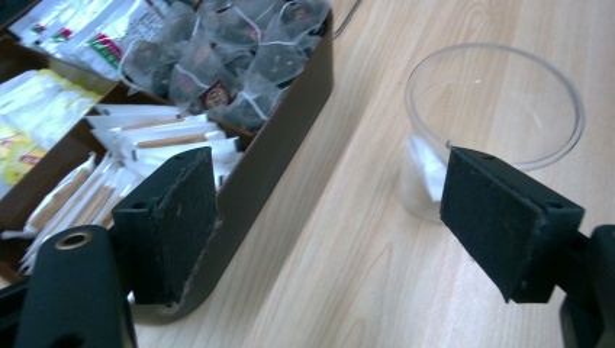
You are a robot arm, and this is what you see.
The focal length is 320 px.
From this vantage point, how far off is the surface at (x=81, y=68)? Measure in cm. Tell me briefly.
The z-distance from the camera to the surface at (x=81, y=68) is 23.8cm.
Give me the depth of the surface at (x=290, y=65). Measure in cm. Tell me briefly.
The z-distance from the camera to the surface at (x=290, y=65) is 20.7cm.
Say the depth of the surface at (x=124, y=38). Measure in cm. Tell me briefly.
The camera sees the surface at (x=124, y=38) at a depth of 23.6cm.
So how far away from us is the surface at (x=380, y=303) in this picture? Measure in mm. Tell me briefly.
The camera is separated from the surface at (x=380, y=303) by 188mm.
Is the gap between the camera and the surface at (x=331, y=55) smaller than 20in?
Yep
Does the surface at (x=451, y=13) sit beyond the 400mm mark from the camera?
Nope
